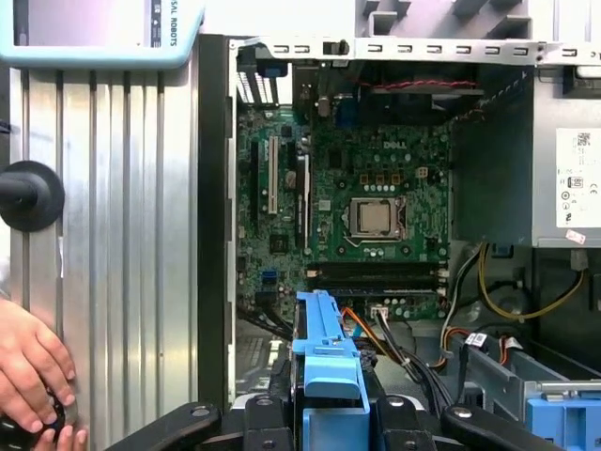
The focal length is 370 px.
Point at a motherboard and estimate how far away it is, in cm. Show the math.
Position in the image: (343, 206)
Edge pixels: (342, 303), (343, 126)
Apparent size = √((343 - 342)² + (303 - 126)²) = 177 px
Real size ≈ 20.0 cm
Depth = focal length · real size / apparent size = 370 · 20.0 / 177 = 41.8 cm
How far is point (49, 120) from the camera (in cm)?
43.4
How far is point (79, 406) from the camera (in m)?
0.443
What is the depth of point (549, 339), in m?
0.408
